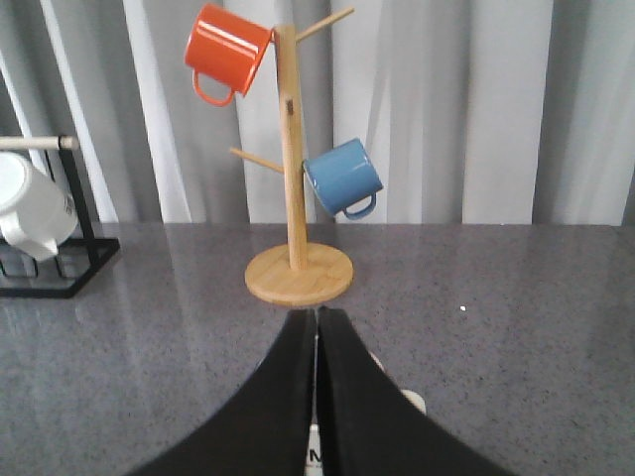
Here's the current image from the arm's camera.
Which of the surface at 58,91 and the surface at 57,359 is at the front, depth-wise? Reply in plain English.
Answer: Comparing how far the surface at 58,91 and the surface at 57,359 are from the camera, the nearer is the surface at 57,359.
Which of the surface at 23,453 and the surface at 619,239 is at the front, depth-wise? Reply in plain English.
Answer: Comparing how far the surface at 23,453 and the surface at 619,239 are from the camera, the nearer is the surface at 23,453.
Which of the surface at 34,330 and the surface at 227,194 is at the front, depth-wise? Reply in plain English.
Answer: Comparing how far the surface at 34,330 and the surface at 227,194 are from the camera, the nearer is the surface at 34,330.
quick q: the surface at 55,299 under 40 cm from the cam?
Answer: nope
